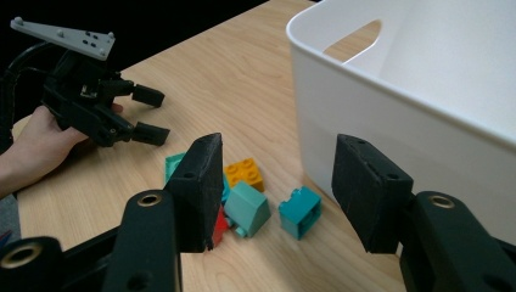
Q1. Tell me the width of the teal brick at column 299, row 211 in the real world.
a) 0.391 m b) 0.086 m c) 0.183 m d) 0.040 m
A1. d) 0.040 m

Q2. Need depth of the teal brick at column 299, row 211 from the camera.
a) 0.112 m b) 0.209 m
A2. b) 0.209 m

